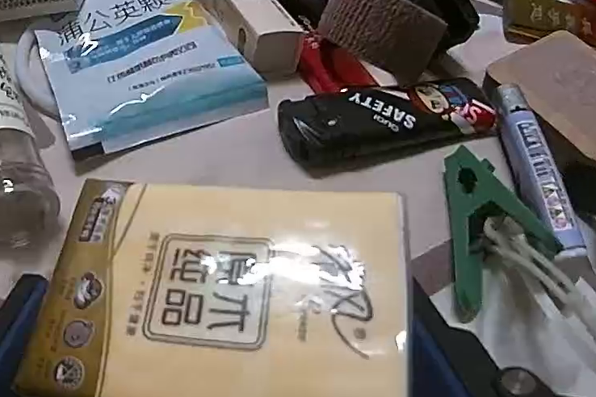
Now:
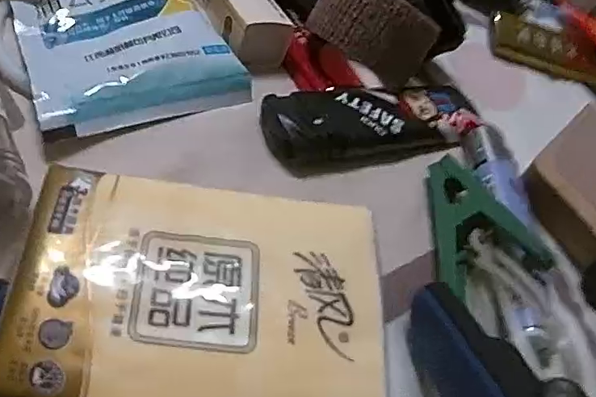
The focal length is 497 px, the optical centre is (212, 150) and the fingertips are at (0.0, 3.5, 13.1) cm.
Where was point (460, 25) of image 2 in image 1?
[471, 15]
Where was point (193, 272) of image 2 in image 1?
[207, 271]
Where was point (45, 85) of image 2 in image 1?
[72, 108]
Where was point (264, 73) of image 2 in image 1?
[279, 79]
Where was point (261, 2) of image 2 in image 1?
[272, 11]
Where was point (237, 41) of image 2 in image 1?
[251, 51]
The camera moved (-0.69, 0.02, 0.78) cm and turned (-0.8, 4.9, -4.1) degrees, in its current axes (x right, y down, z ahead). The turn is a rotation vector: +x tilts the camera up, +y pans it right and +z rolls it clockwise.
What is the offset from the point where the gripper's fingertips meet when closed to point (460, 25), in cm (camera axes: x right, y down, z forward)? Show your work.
Same point in image 1: (471, 15)
Lens distortion: too large to triangulate
Estimated depth: about 18.6 cm
Right of the camera: about 10.5 cm
Down from the camera: about -5.3 cm
From the fingertips = (right, down, depth) - fingertips = (10.5, -5.3, 18.6) - (0.0, 3.5, 13.1) = (10.5, -8.8, 5.5) cm
Would closing now pinch that exact spot? no
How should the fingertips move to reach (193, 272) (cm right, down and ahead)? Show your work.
Same point in image 1: (207, 271)
Lens distortion: small
With the camera's turn undone = (207, 271) rotated by (0.8, -4.9, 4.1) degrees = (156, 262)
Shift in x = 156 - 193 = -37 px
Pixels from centre = 156 - 212 = -56 px
Depth = (focal length * move right - pixels from centre * move ahead) / shift = (497 * (-0.69) - (-56) * 0.78) / (-37) = (-342.93 - (-43.68)) / (-37) = -299.25 / (-37) = 8.1 cm
Right of the camera = (x - centre x) * depth / focal length = (193 - 212) * 8.1 / 497 = -0.3 cm
Down from the camera = (y - centre y) * depth / focal length = (272 - 150) * 8.1 / 497 = 2.0 cm
From the fingertips = (right, down, depth) - fingertips = (-0.3, 2.0, 8.1) - (0.0, 3.5, 13.1) = (-0.3, -1.5, -5.0) cm
Would closing now pinch that exact spot? no
